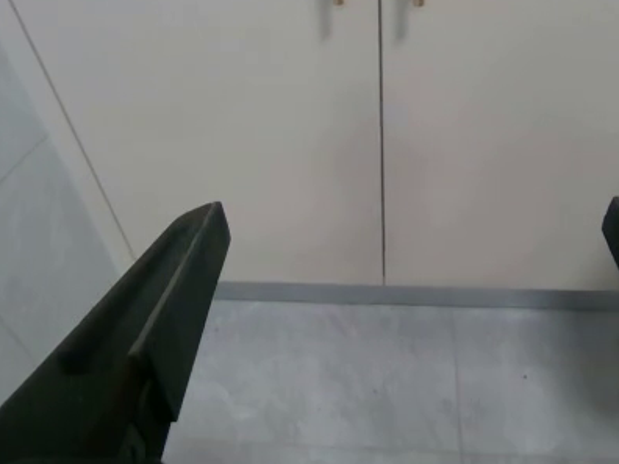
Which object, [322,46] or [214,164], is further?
[214,164]

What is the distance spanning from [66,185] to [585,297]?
0.875 m

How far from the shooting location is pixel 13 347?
675 millimetres

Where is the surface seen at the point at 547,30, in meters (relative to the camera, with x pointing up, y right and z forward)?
(0.225, 0.264, 0.533)

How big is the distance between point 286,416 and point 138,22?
0.597 metres

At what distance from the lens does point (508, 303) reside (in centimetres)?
90.9

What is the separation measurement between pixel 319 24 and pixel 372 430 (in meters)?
0.591

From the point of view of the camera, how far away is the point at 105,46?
0.631 metres

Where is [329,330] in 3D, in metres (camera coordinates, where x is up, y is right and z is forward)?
(-0.182, 0.037, 0.937)

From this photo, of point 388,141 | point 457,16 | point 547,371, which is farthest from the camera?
point 547,371

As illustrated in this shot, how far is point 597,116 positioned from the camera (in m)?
0.588

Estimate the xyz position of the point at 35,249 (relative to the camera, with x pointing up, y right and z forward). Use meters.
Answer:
(-0.023, -0.355, 0.712)

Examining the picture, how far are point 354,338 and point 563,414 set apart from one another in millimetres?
374

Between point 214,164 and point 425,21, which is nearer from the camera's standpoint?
point 425,21

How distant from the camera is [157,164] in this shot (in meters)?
0.739

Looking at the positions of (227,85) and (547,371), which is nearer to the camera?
(227,85)

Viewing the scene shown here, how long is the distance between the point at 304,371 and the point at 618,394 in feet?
1.725

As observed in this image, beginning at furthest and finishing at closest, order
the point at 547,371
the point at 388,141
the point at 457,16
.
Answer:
the point at 547,371, the point at 388,141, the point at 457,16

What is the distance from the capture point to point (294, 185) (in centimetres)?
73.3

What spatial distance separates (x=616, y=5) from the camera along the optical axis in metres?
0.502

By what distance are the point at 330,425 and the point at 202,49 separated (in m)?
0.575

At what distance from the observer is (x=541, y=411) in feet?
2.500

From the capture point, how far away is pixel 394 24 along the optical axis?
1.838 ft
